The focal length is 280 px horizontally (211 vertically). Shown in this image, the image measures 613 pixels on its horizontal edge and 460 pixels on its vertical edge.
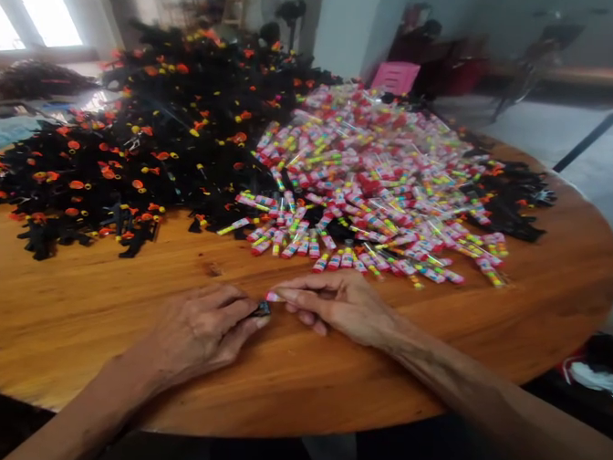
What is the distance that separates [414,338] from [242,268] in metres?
0.21

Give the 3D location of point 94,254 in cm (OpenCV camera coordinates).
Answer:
(-29.6, 4.5, 35.2)

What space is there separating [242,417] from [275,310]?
13.1cm

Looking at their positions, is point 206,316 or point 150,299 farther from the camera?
point 150,299

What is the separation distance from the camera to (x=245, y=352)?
275mm

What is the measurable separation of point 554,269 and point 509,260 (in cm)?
5.1

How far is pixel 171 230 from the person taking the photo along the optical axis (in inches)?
16.27

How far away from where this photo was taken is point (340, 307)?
25.0cm

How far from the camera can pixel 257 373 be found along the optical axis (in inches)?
10.17

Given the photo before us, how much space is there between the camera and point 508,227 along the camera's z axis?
494mm

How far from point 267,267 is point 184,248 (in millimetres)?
127

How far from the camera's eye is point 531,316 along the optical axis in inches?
14.10

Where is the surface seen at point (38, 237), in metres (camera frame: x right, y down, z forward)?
(-0.377, 0.013, 0.341)

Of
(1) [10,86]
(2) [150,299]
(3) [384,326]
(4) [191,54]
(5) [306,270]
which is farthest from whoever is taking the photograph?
(1) [10,86]

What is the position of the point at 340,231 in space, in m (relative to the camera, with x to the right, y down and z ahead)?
(0.045, 0.004, 0.420)

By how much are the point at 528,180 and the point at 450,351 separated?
0.57 meters

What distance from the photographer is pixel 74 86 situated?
1.81 m

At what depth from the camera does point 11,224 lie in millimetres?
389

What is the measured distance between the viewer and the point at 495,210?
515 mm

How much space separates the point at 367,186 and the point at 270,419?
1.227 feet

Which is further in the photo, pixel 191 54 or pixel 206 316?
pixel 191 54

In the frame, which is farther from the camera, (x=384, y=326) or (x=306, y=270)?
(x=306, y=270)

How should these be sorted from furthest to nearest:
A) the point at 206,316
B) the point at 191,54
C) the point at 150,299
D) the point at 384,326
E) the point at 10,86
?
the point at 10,86 → the point at 191,54 → the point at 150,299 → the point at 384,326 → the point at 206,316
